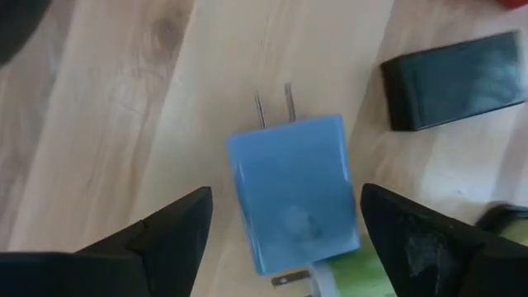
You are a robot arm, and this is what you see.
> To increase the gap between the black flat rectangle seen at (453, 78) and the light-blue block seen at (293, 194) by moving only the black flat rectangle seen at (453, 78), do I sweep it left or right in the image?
right
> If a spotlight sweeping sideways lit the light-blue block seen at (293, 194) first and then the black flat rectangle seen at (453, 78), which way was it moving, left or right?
right
